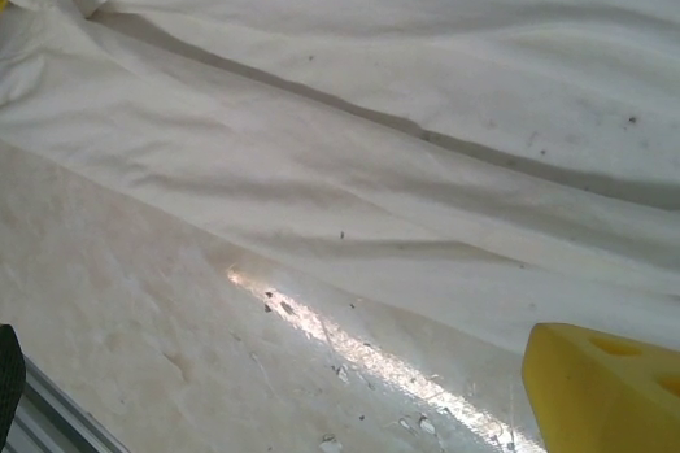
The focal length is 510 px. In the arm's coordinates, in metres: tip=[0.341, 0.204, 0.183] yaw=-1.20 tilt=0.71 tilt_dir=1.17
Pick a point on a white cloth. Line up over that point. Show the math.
White cloth: at (418, 100)
Going straight down, the gripper lands at: (461, 237)
Error right in the image ≈ -0.019 m
Error up in the image ≈ 0.065 m
Image right, in the arm's axes = (cos(yaw), sin(yaw)) = (cos(-1.20), sin(-1.20)) = (0.362, -0.932)
Image up, in the arm's axes = (-sin(yaw), cos(yaw)) = (0.932, 0.362)
Move = error right * image right + error up * image up = -0.019 * (0.362, -0.932) + 0.065 * (0.932, 0.362) = (0.054, 0.041) m
Target = tip + move = (0.341, 0.204) + (0.054, 0.041) = (0.395, 0.245) m
Distance to move = sqrt(0.054^2 + 0.041^2) = 0.068 m
Lined up before moving (within 0.02 m)? 0.068 >= 0.02, so no
